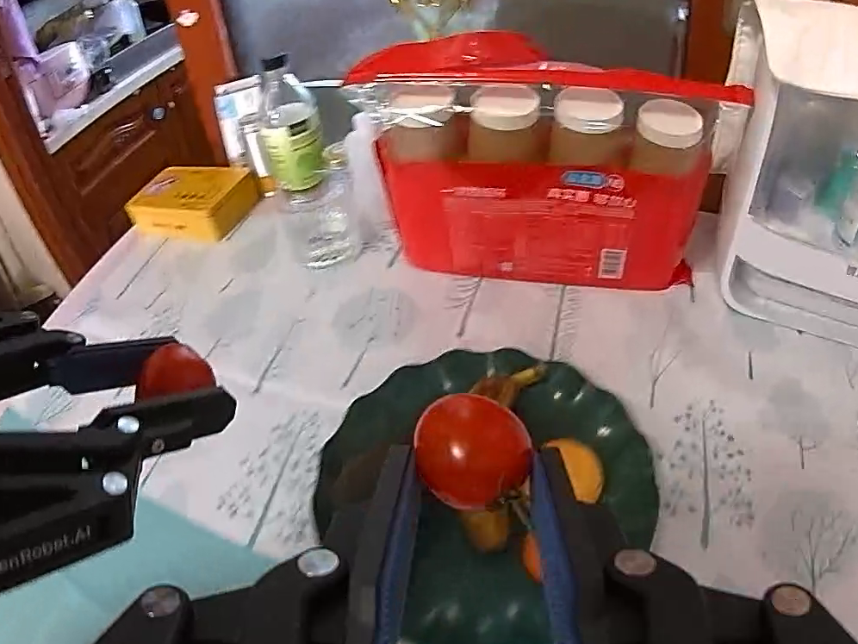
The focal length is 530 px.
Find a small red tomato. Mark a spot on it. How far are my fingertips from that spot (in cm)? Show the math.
Where the fingertips would meet: pixel (477, 468), depth ~ 12.9 cm
Small red tomato: pixel (473, 453), depth ~ 11.0 cm
Ahead = object depth - fingertip depth = 11.0 - 12.9 = -1.9 cm
Right of the fingertips ~ -0.1 cm
Down from the fingertips ~ -0.9 cm
Distance = sqrt(ahead**2 + right**2 + down**2) = sqrt((-1.9)**2 + (-0.1)**2 + (-0.9)**2) = 2.1 cm
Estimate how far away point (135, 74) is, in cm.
126.8
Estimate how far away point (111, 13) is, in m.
1.17
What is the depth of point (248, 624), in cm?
6.2
